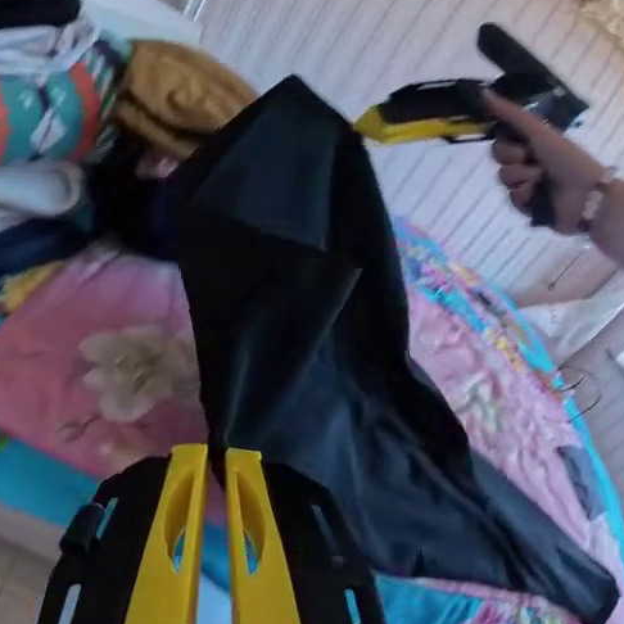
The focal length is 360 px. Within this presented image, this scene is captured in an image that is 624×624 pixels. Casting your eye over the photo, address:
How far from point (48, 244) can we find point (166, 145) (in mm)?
185

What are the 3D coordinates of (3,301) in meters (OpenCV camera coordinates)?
(-0.305, -0.038, 0.289)

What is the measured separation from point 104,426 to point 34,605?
0.571 meters

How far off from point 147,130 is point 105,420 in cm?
27.7

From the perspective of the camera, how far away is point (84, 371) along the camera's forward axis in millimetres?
273

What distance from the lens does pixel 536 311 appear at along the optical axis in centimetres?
201.8

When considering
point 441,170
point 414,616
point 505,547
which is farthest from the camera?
point 441,170

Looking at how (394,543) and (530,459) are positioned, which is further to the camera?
(530,459)

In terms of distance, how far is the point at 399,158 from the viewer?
1.894 metres

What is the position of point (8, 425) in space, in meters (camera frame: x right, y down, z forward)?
(-0.241, 0.073, 0.211)

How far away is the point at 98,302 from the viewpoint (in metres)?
0.340

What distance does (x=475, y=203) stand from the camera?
1.967 meters

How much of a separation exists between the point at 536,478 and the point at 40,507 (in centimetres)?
82.8

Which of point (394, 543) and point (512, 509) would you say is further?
point (512, 509)

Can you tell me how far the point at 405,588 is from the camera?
0.314m

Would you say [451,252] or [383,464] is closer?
[383,464]

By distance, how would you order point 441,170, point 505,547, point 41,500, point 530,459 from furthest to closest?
point 441,170
point 530,459
point 505,547
point 41,500

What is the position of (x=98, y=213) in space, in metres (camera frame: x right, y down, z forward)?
(-0.269, -0.151, 0.435)

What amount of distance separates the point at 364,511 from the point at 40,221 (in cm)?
50.3

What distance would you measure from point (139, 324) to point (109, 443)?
13.7 cm

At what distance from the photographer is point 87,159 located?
332 mm

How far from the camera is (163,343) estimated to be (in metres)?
0.339

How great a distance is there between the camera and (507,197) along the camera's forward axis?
6.238ft
